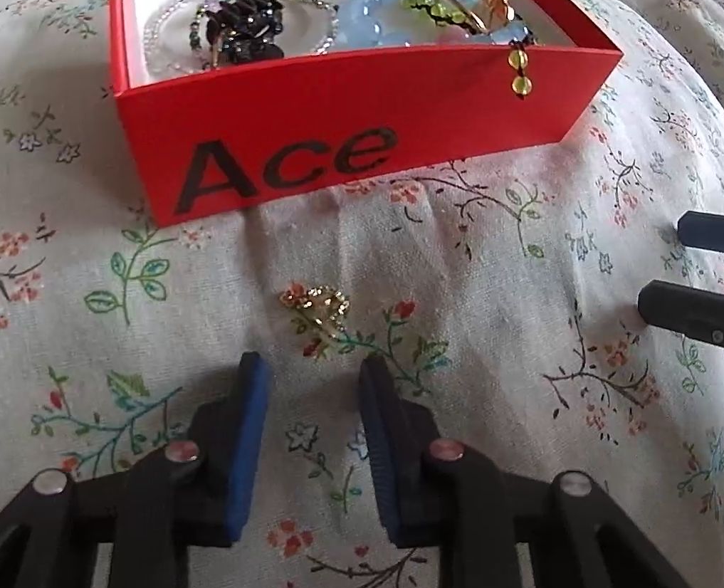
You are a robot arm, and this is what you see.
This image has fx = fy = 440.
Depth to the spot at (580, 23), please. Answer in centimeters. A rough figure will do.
14 centimeters or so.
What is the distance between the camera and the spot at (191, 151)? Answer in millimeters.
The depth is 100 millimeters.
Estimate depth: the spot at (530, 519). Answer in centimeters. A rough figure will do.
It's about 7 centimeters away.
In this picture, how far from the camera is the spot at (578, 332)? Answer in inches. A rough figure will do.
The depth is 6 inches.
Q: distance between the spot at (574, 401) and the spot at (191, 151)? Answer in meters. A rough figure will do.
Estimated: 0.13 meters.
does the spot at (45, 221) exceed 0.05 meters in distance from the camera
Yes
